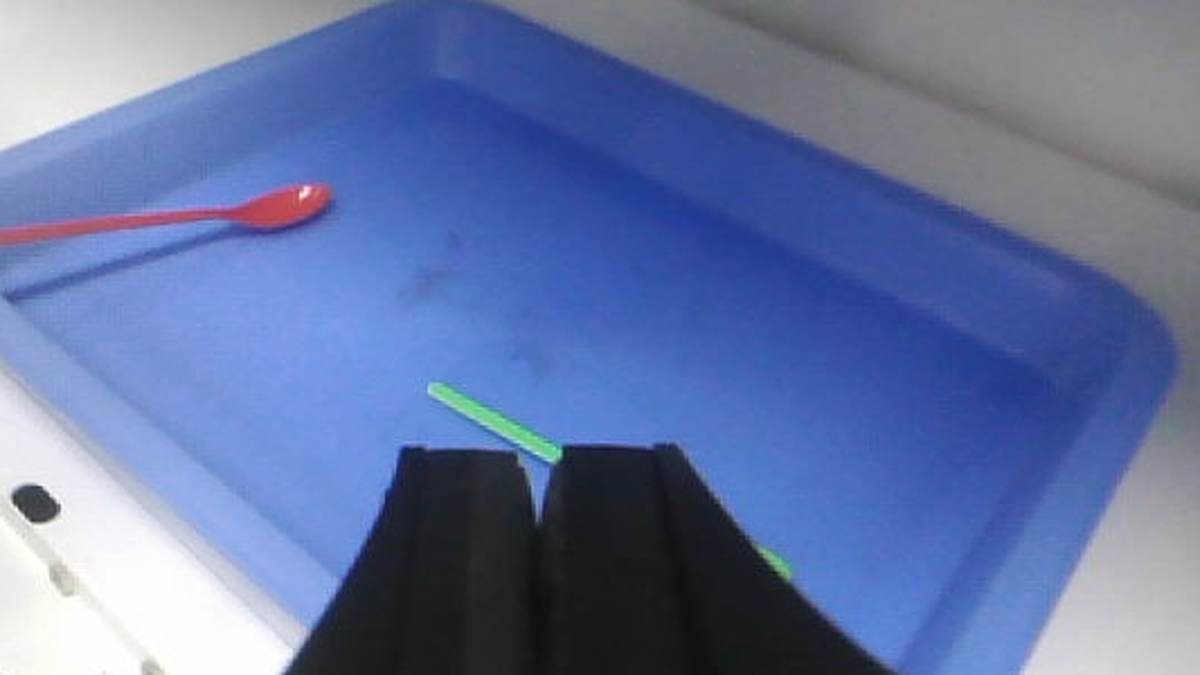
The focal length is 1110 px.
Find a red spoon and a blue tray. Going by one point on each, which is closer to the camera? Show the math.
Red spoon: at (296, 203), depth ≈ 39.0 cm
Blue tray: at (910, 394), depth ≈ 35.0 cm
Depths: 35.0 < 39.0
Answer: blue tray
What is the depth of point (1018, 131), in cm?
50.6
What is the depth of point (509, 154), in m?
0.441
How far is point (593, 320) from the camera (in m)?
0.365
